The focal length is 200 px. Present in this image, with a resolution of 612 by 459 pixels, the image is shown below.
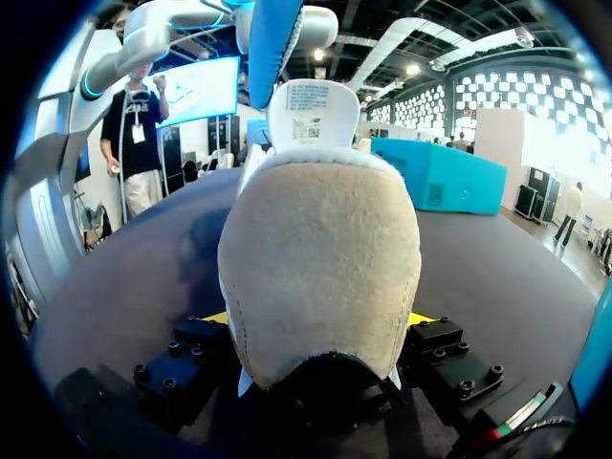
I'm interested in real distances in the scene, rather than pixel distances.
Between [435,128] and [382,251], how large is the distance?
281.19 inches

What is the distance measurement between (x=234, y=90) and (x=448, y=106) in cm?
635.8

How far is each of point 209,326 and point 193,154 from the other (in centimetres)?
406.0

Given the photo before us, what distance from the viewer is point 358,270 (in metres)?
0.056

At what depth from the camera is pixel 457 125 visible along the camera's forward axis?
14.801ft

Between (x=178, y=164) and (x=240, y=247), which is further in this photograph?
(x=178, y=164)

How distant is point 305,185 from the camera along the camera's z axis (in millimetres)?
55

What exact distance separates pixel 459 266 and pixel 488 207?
0.336 meters

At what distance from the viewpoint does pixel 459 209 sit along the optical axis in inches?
14.96

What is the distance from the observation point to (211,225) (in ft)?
0.951

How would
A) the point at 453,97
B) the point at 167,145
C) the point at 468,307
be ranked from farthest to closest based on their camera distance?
the point at 453,97 > the point at 167,145 > the point at 468,307

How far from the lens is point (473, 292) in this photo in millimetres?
162

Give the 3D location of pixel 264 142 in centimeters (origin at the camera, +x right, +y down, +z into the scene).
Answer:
(-81.1, -137.4, 267.1)

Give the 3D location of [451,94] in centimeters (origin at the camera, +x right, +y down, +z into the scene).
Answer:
(420.1, -447.4, 415.5)

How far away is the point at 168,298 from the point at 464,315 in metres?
0.275

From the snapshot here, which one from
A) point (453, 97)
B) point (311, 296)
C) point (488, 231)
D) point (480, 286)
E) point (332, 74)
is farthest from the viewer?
point (332, 74)

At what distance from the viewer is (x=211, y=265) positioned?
0.199 m

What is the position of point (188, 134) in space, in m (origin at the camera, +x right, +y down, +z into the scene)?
(-2.507, -1.936, 2.915)

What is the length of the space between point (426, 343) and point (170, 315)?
18.5 cm

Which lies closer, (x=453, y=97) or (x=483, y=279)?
(x=483, y=279)

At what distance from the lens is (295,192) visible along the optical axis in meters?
0.055

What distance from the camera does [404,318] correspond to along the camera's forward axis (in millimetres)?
64

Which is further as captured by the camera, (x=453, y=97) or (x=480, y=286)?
(x=453, y=97)
